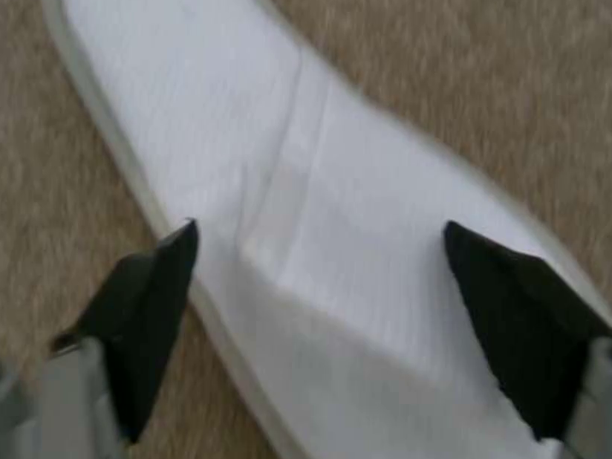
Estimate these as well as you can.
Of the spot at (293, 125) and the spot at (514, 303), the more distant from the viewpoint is the spot at (293, 125).
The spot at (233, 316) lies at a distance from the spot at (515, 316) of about 94 mm.
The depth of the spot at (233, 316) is 138 mm.
